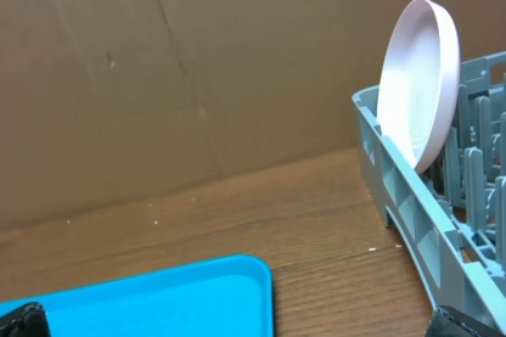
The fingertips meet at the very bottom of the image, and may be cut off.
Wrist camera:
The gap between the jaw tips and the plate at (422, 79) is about 40.2 centimeters.
